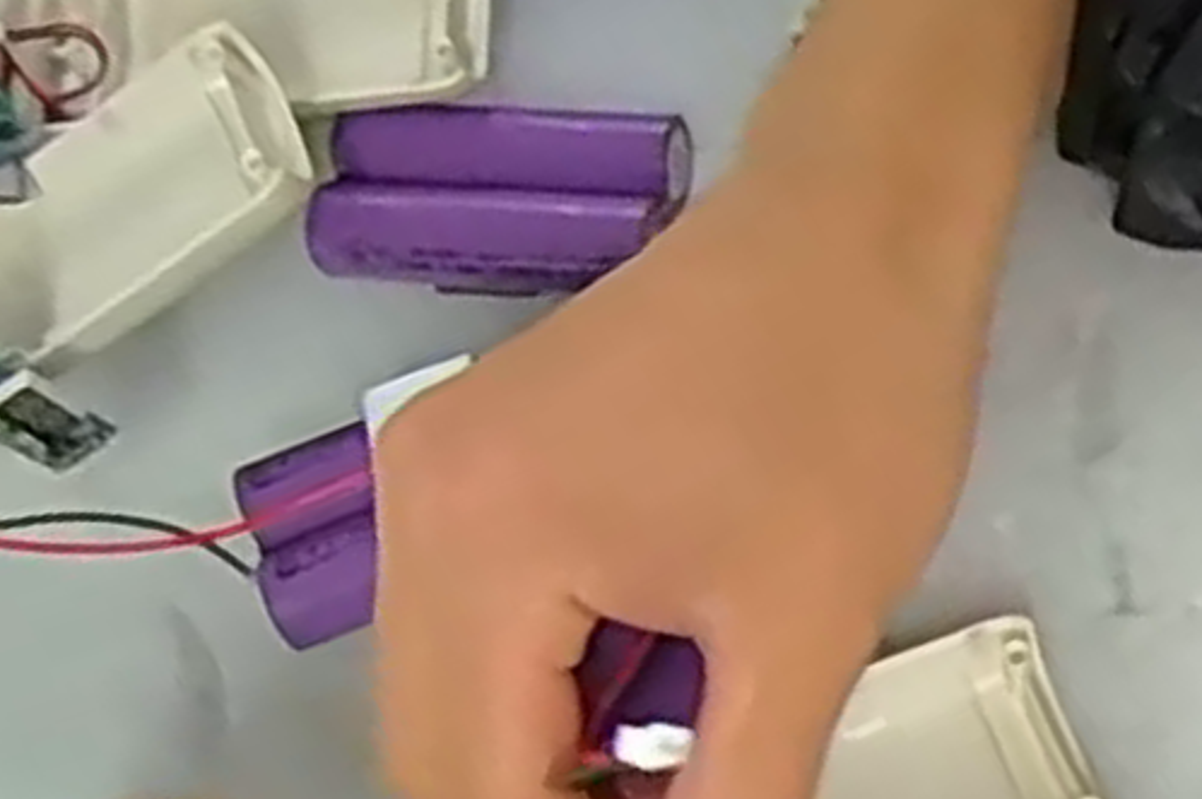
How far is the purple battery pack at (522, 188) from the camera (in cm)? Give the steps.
Endpoints: (317, 188), (677, 211)
Actual size ≈ 6.7 cm
Apparent size = √((677 - 317)² + (211 - 188)²) = 361 px
Focal length ≈ 1770 px
Depth = focal length · actual size / apparent size = 1770 · 6.7 / 361 = 32.9 cm
